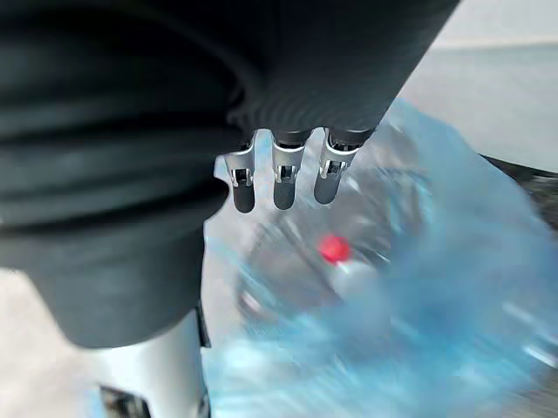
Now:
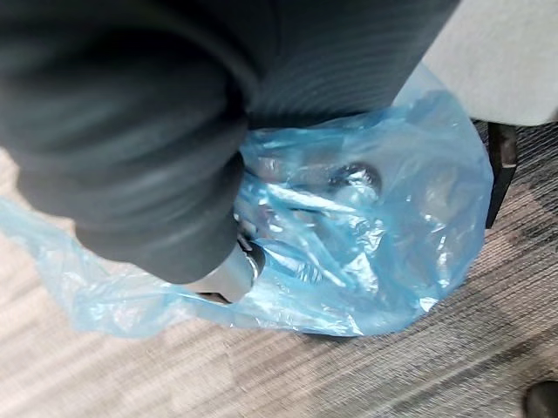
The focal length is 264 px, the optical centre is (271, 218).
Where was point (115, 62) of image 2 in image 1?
on the gripper
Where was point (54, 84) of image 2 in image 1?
on the gripper
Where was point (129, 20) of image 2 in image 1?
on the gripper
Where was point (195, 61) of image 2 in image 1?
on the gripper
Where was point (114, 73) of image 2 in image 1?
on the gripper
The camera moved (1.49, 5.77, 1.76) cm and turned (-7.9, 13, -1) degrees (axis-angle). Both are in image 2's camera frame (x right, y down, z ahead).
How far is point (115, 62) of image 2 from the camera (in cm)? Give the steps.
Same point in image 1: it moves with the camera, so can't triangulate
Depth ≈ 3.7 cm
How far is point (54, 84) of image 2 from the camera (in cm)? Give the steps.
Same point in image 1: it moves with the camera, so can't triangulate
Depth ≈ 3.6 cm
